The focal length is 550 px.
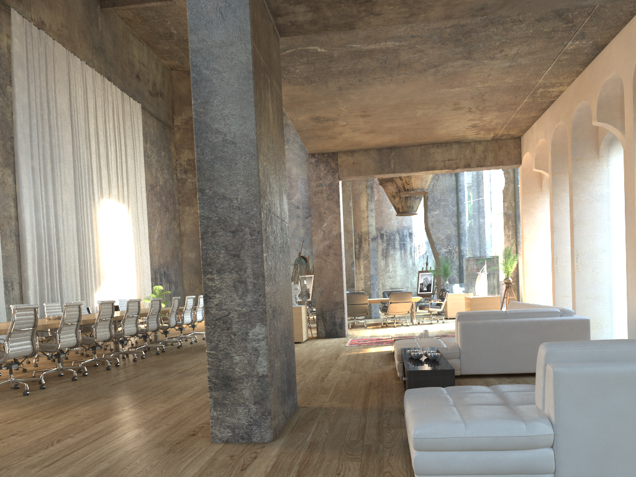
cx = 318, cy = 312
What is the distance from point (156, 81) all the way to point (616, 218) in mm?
23394

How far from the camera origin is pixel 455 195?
17282mm

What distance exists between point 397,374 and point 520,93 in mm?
5042

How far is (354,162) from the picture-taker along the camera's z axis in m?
11.2

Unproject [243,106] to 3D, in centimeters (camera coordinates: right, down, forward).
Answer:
(-51, -140, 372)

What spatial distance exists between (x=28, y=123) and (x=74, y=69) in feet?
10.9

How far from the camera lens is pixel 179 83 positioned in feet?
84.2

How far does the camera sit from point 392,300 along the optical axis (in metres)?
13.3

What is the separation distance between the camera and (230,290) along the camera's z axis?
379 cm

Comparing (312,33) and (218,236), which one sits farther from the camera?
(312,33)

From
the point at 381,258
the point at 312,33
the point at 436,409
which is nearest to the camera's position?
the point at 436,409

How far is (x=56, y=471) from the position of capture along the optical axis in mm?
3377

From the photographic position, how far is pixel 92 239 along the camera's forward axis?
693 inches

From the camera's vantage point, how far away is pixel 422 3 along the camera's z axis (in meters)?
4.30

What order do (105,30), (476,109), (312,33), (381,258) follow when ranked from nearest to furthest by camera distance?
(312,33) → (476,109) → (105,30) → (381,258)

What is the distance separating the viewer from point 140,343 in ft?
40.8

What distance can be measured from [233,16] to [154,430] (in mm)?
3081

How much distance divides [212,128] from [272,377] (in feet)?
5.83

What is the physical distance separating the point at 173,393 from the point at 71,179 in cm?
1313

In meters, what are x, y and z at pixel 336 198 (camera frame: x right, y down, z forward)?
(0.39, -2.36, 11.32)

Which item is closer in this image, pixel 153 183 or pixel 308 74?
pixel 308 74

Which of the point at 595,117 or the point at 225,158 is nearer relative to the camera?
the point at 225,158

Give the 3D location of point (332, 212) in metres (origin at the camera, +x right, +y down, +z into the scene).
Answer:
(0.30, -2.08, 11.35)
